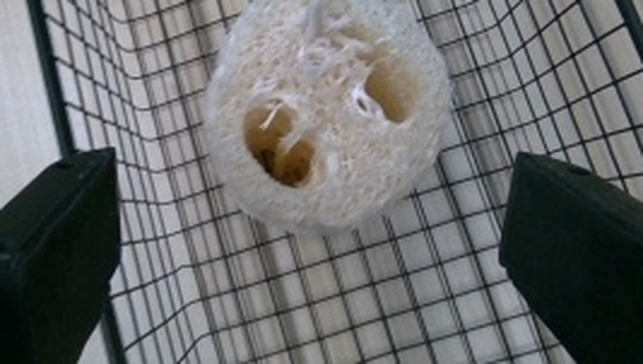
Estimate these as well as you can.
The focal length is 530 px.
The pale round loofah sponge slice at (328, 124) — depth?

5.1 in from the camera.

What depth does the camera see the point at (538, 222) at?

Close to 3.7 in.

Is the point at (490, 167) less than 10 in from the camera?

Yes

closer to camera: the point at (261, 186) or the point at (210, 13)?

That would be the point at (261, 186).

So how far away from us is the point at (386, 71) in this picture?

It's about 5.1 in away.

